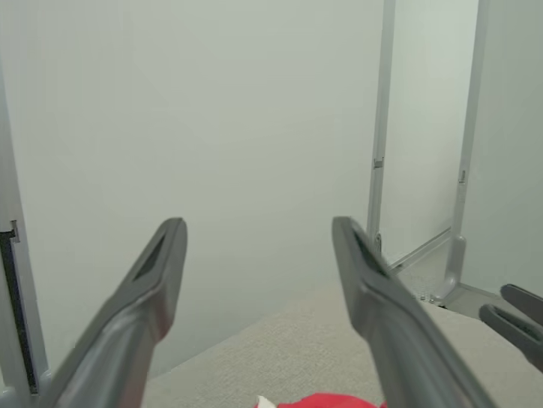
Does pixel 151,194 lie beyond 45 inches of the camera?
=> No
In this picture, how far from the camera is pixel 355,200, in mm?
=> 1102
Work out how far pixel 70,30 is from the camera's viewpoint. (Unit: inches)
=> 20.3
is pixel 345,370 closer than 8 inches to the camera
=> No
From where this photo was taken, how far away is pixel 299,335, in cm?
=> 49.8
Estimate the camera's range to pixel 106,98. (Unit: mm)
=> 570
